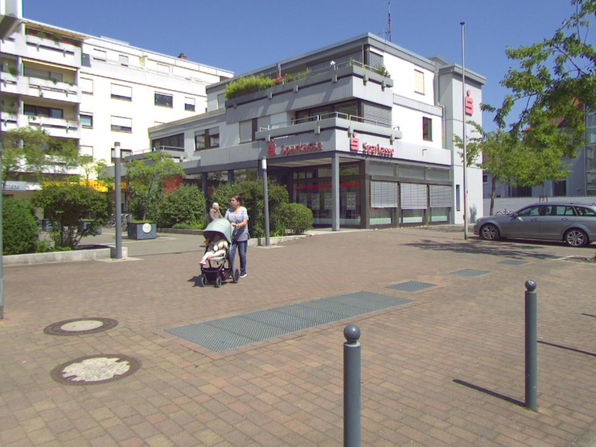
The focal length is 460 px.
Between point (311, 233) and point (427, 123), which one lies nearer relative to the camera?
point (311, 233)

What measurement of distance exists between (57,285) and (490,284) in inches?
298

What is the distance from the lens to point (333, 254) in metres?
12.6

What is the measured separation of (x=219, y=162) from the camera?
26.1m

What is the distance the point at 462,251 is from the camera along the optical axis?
44.7 feet

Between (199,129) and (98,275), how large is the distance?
23.3 metres

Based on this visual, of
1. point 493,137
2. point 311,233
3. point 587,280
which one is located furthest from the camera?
point 493,137

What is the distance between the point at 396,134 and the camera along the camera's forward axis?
23.8m

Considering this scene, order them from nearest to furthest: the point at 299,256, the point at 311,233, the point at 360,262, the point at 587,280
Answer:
the point at 587,280 → the point at 360,262 → the point at 299,256 → the point at 311,233

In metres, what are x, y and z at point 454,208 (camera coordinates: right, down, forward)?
(9.48, -0.88, 28.57)

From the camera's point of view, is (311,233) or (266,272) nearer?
(266,272)

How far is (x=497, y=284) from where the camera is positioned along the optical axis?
27.9 feet

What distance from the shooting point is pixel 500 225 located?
17383 mm

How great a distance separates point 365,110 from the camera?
2292cm

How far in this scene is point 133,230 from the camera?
806 inches

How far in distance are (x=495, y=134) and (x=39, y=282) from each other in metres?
18.5

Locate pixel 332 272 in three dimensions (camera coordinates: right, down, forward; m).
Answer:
(0.68, 0.95, 9.53)

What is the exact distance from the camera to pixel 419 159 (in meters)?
25.6

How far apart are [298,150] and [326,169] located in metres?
3.09

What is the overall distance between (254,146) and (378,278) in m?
16.3

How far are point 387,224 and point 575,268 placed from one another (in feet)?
42.7

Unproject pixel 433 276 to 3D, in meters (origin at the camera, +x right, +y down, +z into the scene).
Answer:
(2.66, 1.00, 9.35)

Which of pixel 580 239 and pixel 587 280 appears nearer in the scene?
pixel 587 280
